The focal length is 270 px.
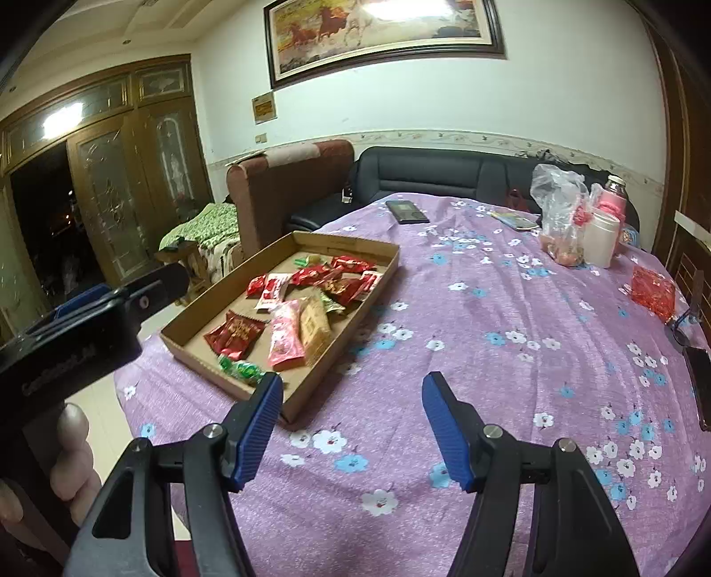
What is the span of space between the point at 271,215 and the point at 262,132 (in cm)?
144.8

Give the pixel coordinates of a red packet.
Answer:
(653,286)

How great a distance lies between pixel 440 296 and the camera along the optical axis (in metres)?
0.358

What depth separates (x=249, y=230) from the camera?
55.58 inches

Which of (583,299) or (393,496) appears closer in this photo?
(393,496)

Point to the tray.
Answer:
(382, 275)

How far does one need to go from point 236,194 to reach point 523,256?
138.3 centimetres

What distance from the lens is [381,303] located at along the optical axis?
35.8 centimetres

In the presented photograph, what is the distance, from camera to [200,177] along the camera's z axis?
269.8 cm

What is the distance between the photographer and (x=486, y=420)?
0.665 ft

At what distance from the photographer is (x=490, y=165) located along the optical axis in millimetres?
1267

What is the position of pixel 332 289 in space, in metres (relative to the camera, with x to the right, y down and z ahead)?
(-0.024, -0.021, 0.343)

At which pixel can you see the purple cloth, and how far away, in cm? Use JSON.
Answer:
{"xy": [489, 333], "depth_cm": 29.1}

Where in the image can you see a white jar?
[600, 237]

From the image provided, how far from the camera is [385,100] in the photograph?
1509 mm

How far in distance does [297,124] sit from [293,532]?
8.314 ft

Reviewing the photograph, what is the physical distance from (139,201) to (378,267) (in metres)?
3.098

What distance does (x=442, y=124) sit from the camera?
143.2 cm

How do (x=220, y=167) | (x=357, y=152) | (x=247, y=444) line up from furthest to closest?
(x=220, y=167)
(x=357, y=152)
(x=247, y=444)

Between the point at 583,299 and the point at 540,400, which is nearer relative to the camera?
the point at 540,400

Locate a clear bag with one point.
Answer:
(560, 208)

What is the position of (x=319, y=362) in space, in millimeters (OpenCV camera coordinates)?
(-28, 50, 237)
